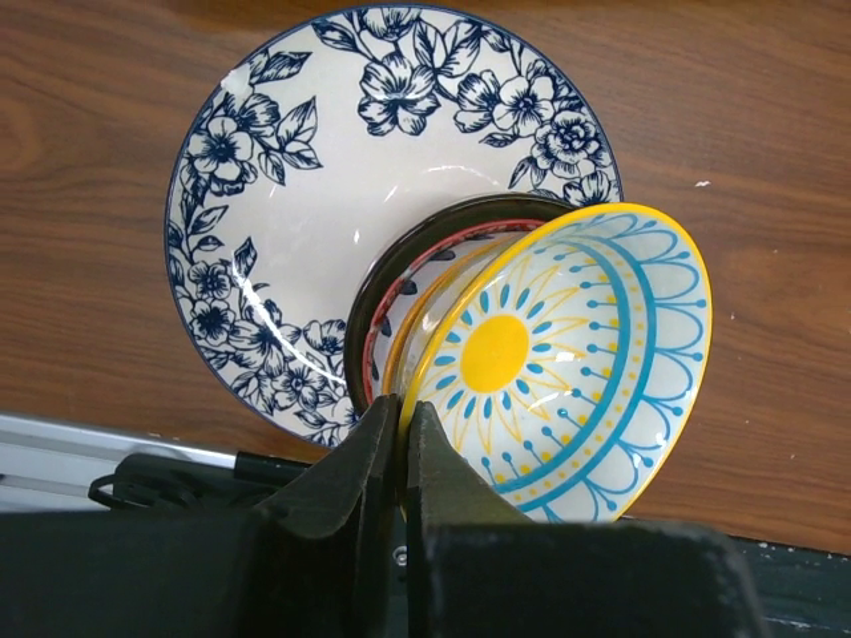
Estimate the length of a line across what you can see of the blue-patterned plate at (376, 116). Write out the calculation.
Actual size ≈ 19.8 cm
Edge pixels: (192, 336), (529, 45)
Size in the image = √((529 − 192)² + (336 − 45)²) = 445 px
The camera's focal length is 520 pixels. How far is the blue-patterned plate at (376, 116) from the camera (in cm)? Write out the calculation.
Distance = focal length × actual size ÷ size in the image = 520 × 19.8 ÷ 445 = 23.1 cm
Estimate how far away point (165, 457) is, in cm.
32.0
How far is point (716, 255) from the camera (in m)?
0.316
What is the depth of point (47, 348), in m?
0.299
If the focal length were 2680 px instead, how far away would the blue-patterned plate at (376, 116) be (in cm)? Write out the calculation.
Distance = focal length × actual size ÷ size in the image = 2680 × 19.8 ÷ 445 = 119.2 cm
